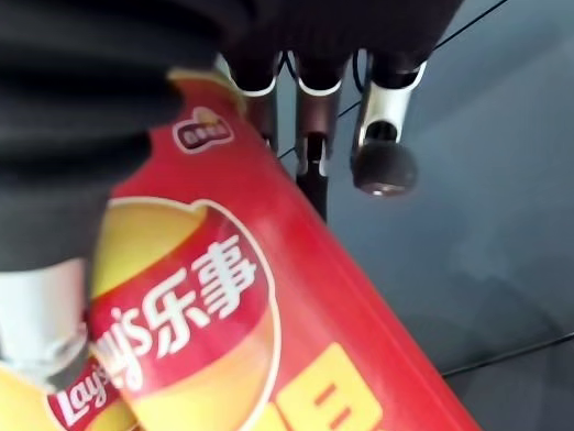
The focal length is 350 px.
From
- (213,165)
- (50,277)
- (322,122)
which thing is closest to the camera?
(50,277)

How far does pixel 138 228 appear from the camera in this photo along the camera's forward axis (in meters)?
0.07

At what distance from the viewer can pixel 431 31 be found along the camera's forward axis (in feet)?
0.24

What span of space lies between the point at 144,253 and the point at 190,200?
0.047 feet

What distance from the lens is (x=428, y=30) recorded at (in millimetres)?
72

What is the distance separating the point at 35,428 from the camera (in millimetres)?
90

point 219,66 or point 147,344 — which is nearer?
point 147,344

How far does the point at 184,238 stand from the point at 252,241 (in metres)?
0.01

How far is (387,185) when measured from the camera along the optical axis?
11.2cm

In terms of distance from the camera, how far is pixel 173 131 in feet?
0.25

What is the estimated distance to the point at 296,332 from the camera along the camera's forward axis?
0.07 meters

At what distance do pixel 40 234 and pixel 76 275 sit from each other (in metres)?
0.01

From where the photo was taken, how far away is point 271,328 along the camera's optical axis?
7.2cm

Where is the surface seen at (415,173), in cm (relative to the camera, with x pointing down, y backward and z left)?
(-1.4, -11.6, -4.2)

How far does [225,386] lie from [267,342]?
0.01m

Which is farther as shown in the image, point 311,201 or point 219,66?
point 311,201

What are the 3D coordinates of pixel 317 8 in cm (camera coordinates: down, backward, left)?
(-3.7, -6.4, -0.5)
